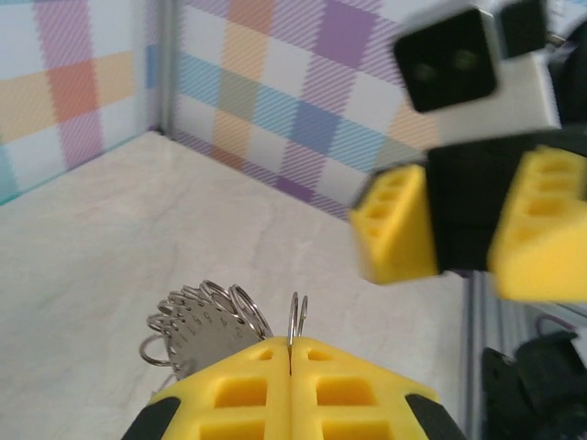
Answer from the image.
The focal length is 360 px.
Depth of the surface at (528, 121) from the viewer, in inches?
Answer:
About 6.4 inches
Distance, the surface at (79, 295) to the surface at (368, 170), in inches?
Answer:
About 20.9 inches
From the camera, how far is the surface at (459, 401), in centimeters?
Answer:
About 47.1 centimeters
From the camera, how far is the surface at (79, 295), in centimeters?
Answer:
About 45.5 centimeters
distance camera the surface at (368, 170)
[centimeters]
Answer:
About 70.8 centimeters
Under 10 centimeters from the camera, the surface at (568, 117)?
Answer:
No
